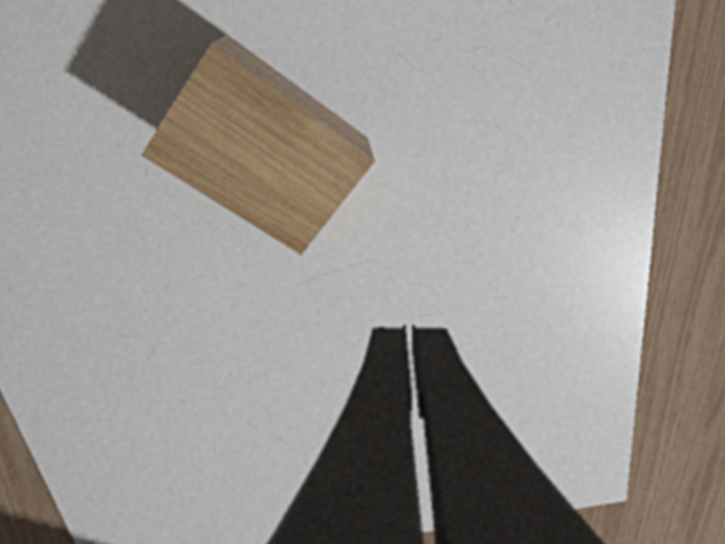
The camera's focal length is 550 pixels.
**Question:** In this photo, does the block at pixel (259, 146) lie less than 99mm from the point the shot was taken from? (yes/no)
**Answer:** No.

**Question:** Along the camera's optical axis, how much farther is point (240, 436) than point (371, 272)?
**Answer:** 36mm.

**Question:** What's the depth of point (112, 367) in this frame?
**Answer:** 237mm.

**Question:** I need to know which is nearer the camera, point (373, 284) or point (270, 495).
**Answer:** Point (373, 284).

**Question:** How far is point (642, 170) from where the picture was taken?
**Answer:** 211mm.

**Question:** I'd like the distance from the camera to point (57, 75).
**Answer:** 180mm.

